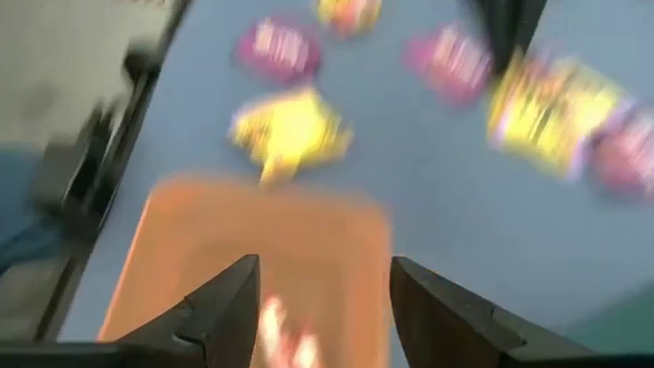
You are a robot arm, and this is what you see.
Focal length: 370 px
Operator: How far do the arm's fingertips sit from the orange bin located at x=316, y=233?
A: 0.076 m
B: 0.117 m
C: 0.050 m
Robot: B
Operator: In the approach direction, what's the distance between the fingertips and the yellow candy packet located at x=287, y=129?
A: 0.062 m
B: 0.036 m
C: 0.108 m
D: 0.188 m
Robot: D
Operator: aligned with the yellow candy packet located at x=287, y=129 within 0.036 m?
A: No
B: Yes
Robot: B
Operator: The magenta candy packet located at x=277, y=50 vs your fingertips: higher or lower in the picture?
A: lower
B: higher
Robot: B
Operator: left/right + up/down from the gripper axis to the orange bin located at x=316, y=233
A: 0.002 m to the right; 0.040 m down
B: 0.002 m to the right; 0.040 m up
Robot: A
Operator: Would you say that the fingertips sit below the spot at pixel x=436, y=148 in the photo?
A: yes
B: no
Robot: A
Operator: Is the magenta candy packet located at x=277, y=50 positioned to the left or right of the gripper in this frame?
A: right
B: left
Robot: B
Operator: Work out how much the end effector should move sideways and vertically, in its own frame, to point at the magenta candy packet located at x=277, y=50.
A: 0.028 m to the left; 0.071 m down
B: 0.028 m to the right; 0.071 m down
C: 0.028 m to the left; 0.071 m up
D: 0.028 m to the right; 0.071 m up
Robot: C
